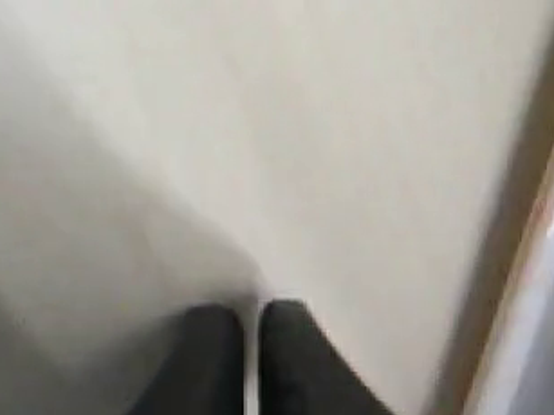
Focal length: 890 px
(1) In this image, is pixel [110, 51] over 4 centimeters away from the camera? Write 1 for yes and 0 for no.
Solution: 1
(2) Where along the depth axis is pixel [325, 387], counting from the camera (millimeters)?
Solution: 93
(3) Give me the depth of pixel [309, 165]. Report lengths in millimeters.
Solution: 123
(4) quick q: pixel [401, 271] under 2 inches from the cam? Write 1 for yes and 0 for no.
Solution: 0
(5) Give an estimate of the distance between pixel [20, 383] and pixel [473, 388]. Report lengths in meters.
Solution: 0.085
